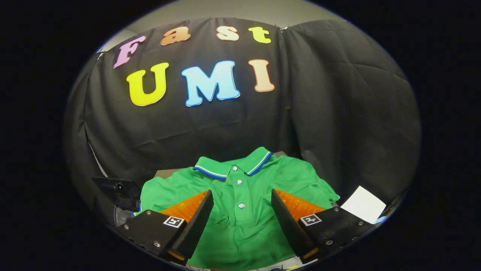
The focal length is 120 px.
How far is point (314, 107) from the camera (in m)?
0.684
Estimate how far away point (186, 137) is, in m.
0.725
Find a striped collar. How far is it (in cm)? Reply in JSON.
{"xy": [214, 168], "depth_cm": 24.0}
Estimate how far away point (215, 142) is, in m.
0.790
